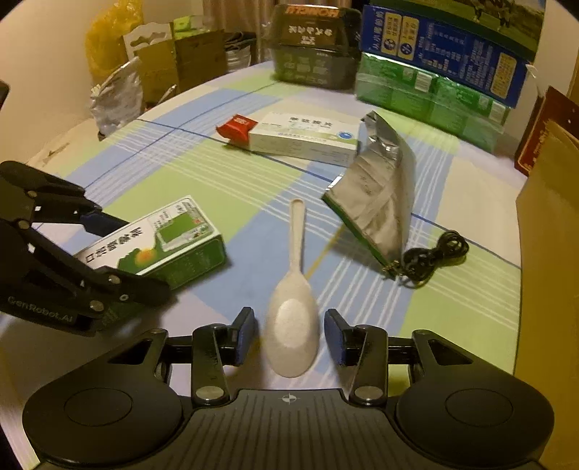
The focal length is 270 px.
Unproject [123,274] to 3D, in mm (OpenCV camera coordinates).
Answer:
(-93, 14, 132)

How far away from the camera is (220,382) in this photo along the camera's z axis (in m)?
0.062

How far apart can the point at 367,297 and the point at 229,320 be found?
9.6 cm

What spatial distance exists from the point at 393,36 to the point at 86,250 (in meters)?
0.491

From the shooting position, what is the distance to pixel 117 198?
9.87 inches

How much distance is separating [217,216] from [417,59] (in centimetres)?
39.3

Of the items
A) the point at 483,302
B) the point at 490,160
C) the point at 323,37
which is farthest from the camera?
the point at 323,37

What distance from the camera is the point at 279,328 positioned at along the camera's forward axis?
0.138 meters

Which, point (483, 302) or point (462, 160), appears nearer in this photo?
point (483, 302)

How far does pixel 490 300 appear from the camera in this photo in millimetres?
180

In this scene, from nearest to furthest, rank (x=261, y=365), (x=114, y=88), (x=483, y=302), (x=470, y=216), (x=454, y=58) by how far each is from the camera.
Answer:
(x=261, y=365), (x=483, y=302), (x=470, y=216), (x=454, y=58), (x=114, y=88)

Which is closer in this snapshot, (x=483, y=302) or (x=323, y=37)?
(x=483, y=302)

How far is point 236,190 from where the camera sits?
0.845ft

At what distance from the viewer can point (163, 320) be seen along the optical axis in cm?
16.7

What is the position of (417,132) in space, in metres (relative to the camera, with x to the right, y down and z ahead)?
(0.203, -0.185, 0.361)

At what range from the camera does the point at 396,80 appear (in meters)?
0.357

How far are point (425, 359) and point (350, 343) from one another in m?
0.032

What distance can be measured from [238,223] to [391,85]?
0.359 meters

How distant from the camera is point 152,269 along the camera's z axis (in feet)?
0.516

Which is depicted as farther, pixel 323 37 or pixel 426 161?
pixel 323 37

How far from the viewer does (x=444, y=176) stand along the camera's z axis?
28.7 centimetres

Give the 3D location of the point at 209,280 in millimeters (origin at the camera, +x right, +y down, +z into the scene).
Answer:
(-57, 22, 190)

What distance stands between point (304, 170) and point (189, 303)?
0.596 ft
